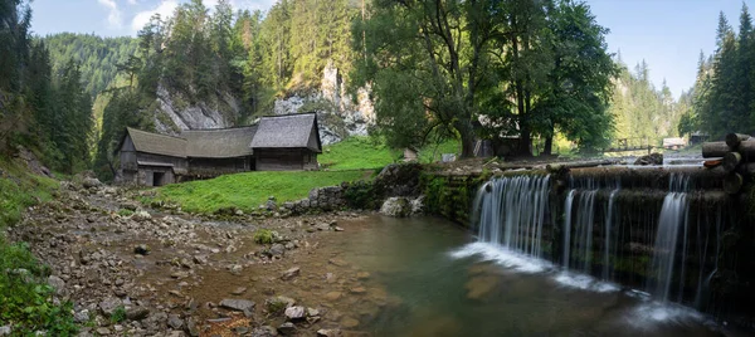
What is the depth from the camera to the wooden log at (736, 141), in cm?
539.8
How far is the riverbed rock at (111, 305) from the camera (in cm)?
501.2
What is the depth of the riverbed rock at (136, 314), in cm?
492.8
